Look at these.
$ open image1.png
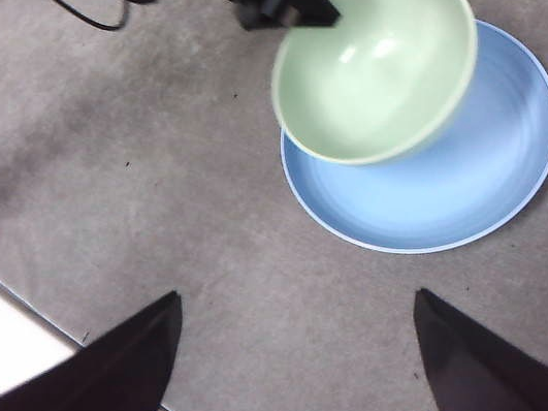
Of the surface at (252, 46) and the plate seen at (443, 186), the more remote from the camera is the surface at (252, 46).
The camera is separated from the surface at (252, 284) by 367 mm.
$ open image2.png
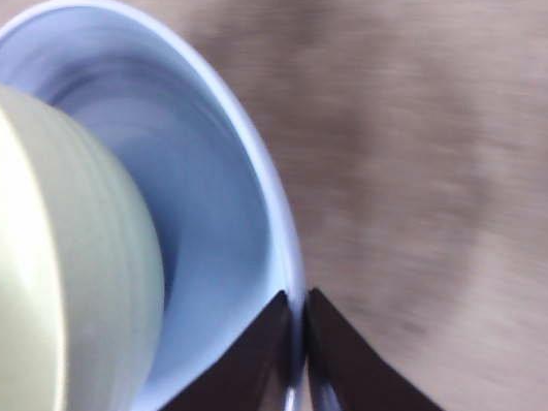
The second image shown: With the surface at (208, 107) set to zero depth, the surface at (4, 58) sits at 25 mm.
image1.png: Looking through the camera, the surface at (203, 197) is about 410 mm away.
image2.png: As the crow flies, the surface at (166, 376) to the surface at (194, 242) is 44 mm.
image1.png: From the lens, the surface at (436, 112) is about 298 mm away.
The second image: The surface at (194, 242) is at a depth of 150 mm.
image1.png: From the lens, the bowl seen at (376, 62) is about 343 mm away.
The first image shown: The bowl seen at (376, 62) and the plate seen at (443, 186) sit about 105 mm from each other.
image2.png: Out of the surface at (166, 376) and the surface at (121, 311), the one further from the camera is the surface at (166, 376).
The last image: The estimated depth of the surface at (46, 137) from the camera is 114 mm.
